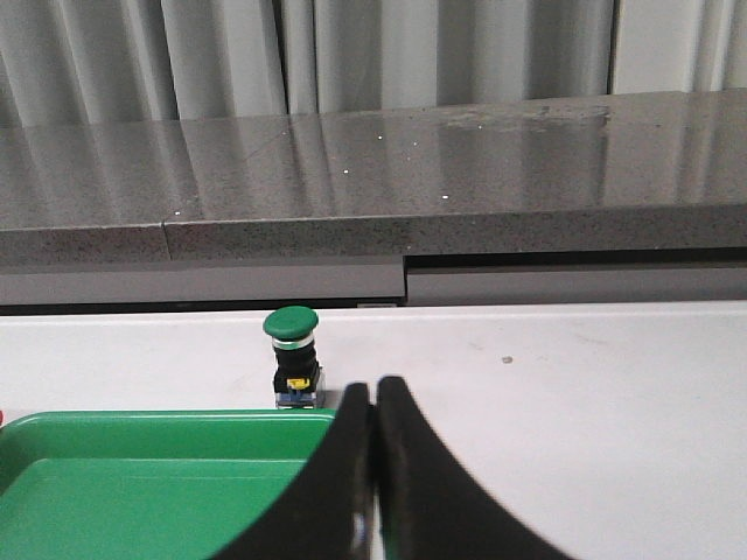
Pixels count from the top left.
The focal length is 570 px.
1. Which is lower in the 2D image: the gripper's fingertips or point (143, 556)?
point (143, 556)
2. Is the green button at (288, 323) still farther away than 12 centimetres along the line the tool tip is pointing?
yes
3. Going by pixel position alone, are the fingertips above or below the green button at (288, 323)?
below
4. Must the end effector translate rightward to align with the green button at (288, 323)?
no
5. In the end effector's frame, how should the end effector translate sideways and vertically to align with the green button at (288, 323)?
6.0 centimetres to the left, 10.4 centimetres down
